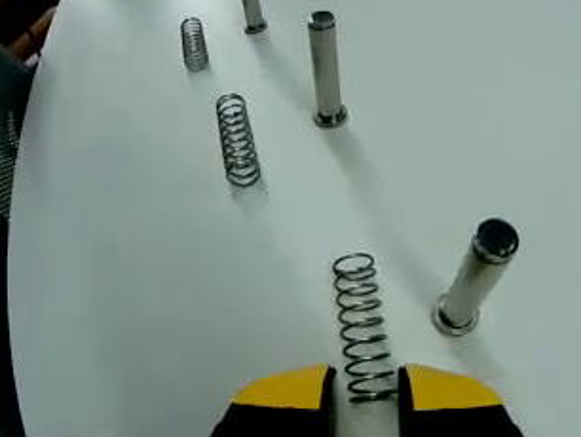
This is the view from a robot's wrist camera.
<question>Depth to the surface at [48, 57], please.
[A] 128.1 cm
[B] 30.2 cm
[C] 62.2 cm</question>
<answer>[B]</answer>
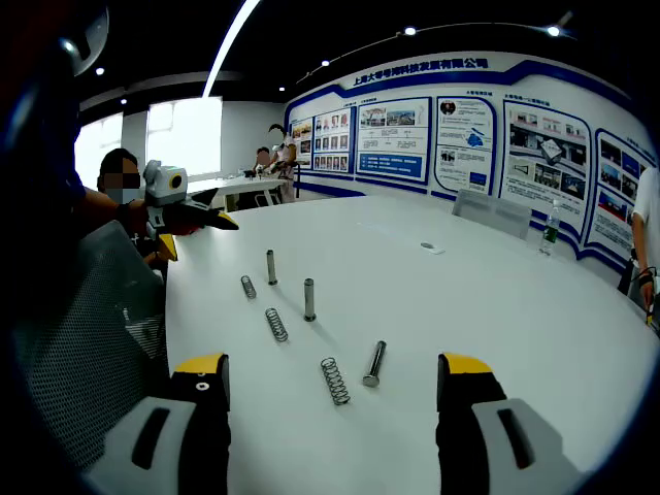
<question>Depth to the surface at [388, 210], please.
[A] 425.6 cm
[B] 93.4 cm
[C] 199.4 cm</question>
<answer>[B]</answer>
